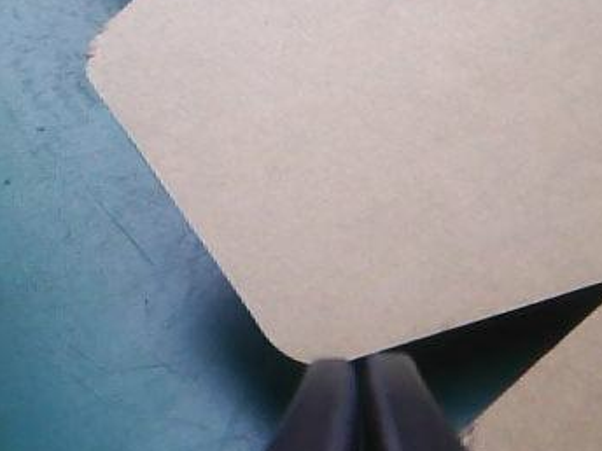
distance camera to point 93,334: 311 mm
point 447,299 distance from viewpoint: 252 mm
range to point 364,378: 109 mm
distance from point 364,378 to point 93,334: 218 mm
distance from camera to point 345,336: 245 mm
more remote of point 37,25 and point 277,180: point 37,25
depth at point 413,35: 282 mm
